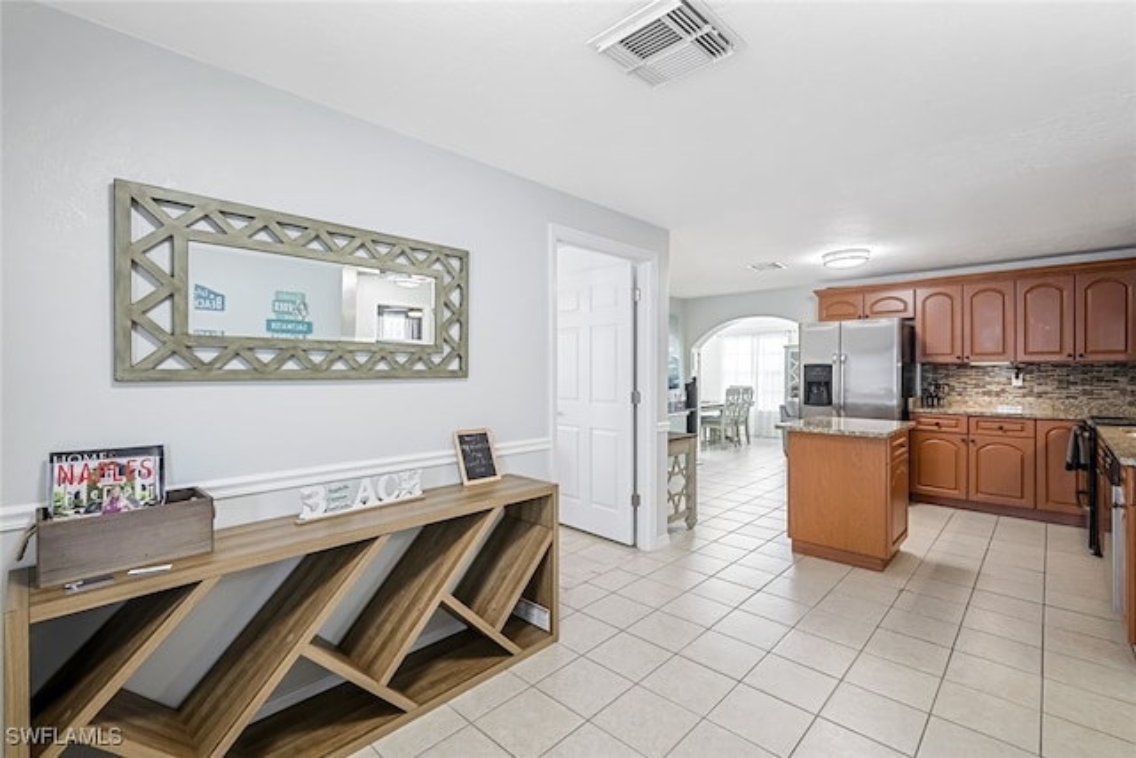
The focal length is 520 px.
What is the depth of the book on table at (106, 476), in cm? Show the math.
Opposite edges: (47, 486), (165, 477)
Physical size ≈ 35.8 cm
Apparent size = √((165 − 47)² + (486 − 477)²) = 118 px
Depth = focal length × physical size ÷ apparent size = 520 × 35.8 ÷ 118 = 157.8 cm
